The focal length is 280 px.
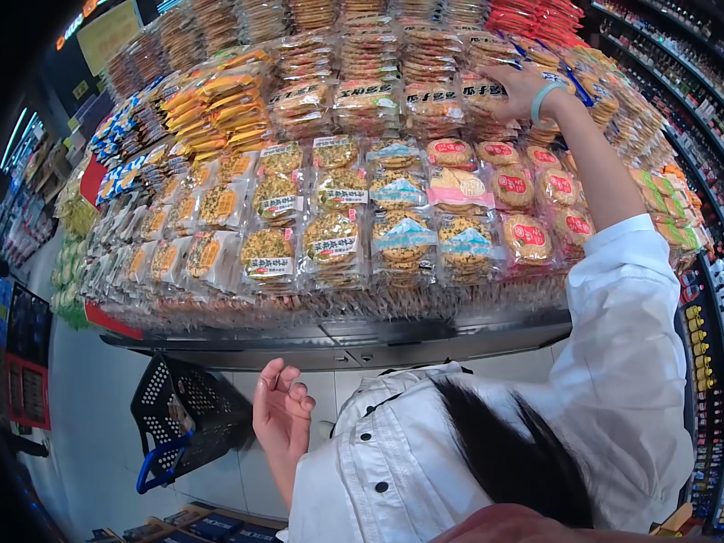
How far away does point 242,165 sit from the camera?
424 mm

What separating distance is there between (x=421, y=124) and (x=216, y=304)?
1.508ft

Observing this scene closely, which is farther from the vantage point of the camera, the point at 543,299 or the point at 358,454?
the point at 543,299

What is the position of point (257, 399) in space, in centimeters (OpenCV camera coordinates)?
(-13.2, 15.1, 29.9)

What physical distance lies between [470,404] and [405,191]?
287 millimetres

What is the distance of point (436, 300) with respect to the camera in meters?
0.485

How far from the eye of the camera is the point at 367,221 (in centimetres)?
37.1

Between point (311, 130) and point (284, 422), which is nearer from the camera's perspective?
point (284, 422)

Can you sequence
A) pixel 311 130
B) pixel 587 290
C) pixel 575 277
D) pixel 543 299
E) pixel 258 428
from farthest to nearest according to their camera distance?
pixel 543 299, pixel 311 130, pixel 258 428, pixel 575 277, pixel 587 290

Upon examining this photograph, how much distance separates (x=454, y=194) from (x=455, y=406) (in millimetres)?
276

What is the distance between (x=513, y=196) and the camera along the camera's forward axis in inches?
14.17

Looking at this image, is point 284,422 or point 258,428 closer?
point 258,428

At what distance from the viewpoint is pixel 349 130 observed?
0.419 metres

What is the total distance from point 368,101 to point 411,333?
583 mm

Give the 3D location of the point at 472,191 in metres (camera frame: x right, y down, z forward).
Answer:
(0.153, -0.116, 0.364)

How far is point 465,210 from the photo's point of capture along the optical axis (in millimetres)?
374

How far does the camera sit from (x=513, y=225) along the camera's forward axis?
1.068 feet

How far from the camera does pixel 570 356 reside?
0.198 m

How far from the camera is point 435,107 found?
36.2 centimetres

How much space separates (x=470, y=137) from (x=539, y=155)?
0.133 m

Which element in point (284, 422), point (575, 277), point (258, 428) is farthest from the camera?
point (284, 422)

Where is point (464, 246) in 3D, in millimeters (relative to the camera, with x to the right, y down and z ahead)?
(130, -33, 341)

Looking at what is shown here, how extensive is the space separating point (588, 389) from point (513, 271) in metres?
0.226
